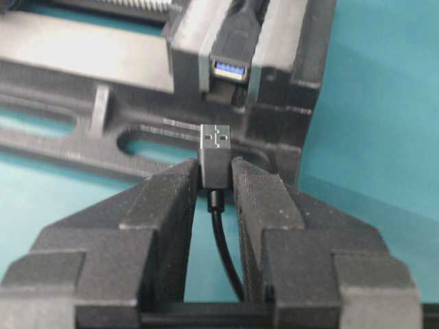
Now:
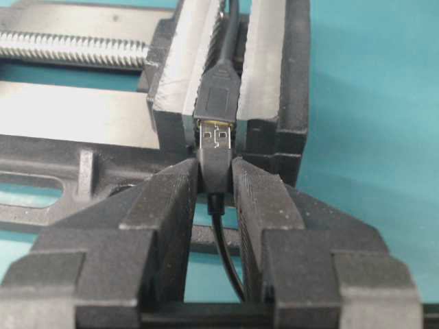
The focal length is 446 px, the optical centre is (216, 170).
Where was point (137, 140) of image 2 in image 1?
[153, 81]
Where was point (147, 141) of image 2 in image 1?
[162, 83]
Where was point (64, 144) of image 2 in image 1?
[81, 78]
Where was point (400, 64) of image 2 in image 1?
[436, 38]
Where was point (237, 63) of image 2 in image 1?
[260, 11]
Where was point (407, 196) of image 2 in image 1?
[422, 166]
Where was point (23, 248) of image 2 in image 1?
[32, 174]
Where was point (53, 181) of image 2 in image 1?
[68, 114]
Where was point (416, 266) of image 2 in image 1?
[420, 233]
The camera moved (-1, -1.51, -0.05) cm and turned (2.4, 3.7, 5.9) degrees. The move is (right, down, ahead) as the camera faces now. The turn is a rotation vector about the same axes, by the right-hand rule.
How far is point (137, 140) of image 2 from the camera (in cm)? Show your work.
Match in image 1: (153, 81)
Lens distortion: small
Without the rotation = (153, 81) rotated by (-2.4, -3.7, -5.9) degrees = (116, 108)
Disparity in y = 108 - 140 = -32 px
Pixels from centre = 108 - 170 = -62 px
Depth = (focal length * move down - pixels from centre * move ahead) / disparity = (446 * (-1.51) - (-62) * (-0.05)) / (-32) = (-673.46 - 3.1) / (-32) = -676.56 / (-32) = 21.1 cm
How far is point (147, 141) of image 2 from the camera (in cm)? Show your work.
Match in image 1: (162, 83)
Lens distortion: small
Without the rotation = (162, 83) rotated by (-2.4, -3.7, -5.9) degrees = (125, 109)
Disparity in y = 109 - 141 = -32 px
Pixels from centre = 109 - 170 = -61 px
Depth = (focal length * move down - pixels from centre * move ahead) / disparity = (446 * (-1.51) - (-61) * (-0.05)) / (-32) = (-673.46 - 3.05) / (-32) = -676.51 / (-32) = 21.1 cm
